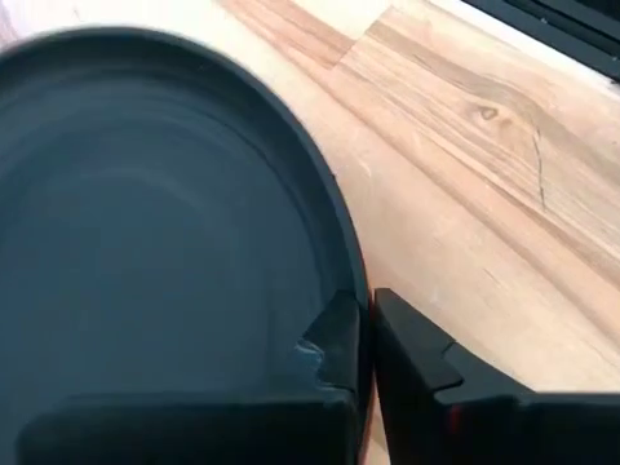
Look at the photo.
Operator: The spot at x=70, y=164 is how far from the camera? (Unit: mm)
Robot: 150 mm
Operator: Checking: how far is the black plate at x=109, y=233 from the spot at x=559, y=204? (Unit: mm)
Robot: 149 mm
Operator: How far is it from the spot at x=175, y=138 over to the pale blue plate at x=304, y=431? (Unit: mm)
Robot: This photo doesn't show any pale blue plate.
